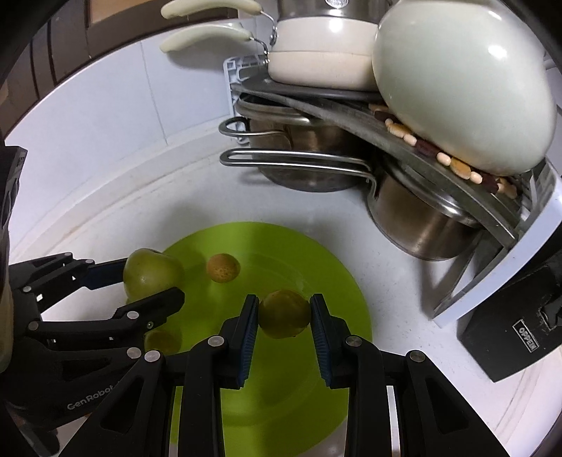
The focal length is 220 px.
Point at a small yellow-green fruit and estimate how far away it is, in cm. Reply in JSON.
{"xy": [284, 313], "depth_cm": 10.5}
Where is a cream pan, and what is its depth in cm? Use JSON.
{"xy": [316, 66], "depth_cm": 15.8}
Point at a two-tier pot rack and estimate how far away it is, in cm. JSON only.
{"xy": [351, 116], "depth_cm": 14.3}
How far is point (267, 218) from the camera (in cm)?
25.0
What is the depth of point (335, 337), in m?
0.079
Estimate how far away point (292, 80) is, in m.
0.185
